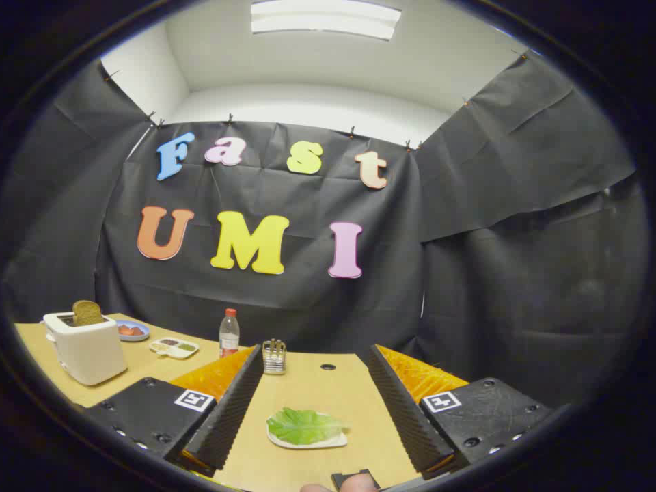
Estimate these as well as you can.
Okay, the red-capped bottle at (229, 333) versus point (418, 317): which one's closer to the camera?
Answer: red-capped bottle at (229, 333)
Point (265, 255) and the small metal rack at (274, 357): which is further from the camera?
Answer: point (265, 255)
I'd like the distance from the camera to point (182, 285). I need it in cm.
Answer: 87
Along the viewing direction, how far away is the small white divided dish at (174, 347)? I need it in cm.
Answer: 55
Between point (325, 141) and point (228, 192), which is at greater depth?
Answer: point (325, 141)
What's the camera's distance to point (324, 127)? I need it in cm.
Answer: 127
